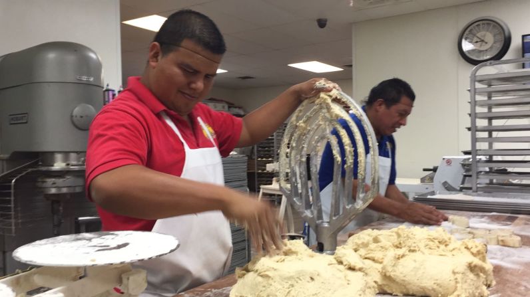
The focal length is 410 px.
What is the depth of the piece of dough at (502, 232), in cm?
172.4
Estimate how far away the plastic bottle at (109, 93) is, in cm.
256.6
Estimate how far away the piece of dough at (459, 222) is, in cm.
196.4
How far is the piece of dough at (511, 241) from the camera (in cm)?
161.5
